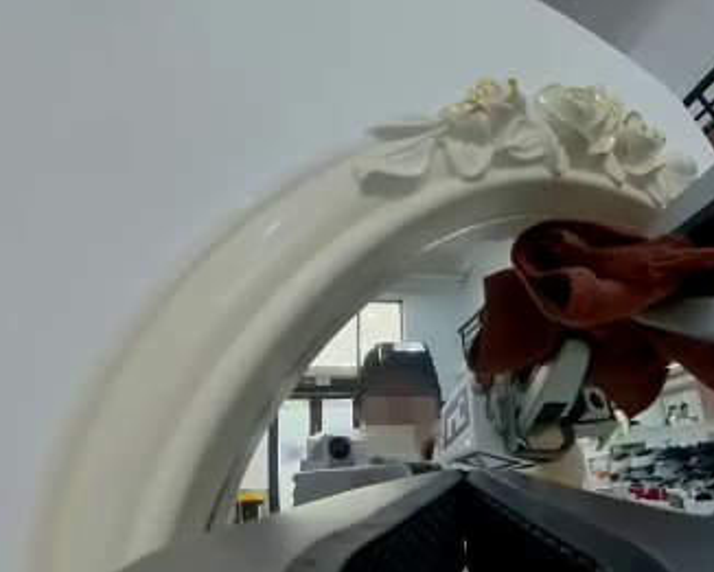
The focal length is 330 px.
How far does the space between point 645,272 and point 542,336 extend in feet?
0.231

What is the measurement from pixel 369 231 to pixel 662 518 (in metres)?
0.125

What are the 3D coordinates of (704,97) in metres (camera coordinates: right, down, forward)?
(2.546, -1.613, 1.488)

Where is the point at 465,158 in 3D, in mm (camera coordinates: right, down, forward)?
(46, -59, 140)

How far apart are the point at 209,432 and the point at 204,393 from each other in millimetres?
11

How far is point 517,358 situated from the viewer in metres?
0.157

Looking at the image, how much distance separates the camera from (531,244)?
0.136 metres

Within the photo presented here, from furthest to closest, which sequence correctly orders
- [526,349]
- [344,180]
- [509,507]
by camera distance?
[526,349] > [344,180] > [509,507]

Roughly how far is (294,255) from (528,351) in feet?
0.412

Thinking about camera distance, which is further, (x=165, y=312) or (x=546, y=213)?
(x=546, y=213)

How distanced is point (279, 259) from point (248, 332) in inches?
1.02

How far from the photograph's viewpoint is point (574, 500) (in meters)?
0.063

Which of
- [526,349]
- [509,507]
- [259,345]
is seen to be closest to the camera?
[509,507]

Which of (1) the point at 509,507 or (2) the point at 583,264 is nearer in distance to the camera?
(1) the point at 509,507

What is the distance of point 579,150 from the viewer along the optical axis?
0.153 metres

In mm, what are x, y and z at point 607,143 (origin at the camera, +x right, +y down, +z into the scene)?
(142, -90, 152)

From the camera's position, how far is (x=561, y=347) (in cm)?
15.4

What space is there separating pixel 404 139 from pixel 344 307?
77 millimetres

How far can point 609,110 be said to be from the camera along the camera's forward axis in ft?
0.500

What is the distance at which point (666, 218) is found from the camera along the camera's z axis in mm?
110

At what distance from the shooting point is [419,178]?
135 mm

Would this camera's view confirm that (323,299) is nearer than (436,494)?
No

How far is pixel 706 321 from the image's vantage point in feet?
0.266
